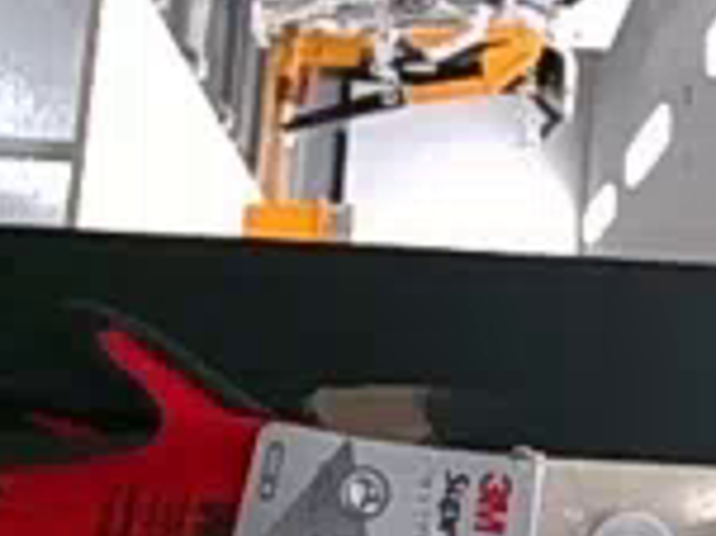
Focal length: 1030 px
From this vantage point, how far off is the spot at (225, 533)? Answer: 29.9 cm.
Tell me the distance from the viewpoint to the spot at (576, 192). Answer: 396.8 cm.
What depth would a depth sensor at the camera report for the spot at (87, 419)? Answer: 33.4 cm.
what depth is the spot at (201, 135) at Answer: 157.7 cm.
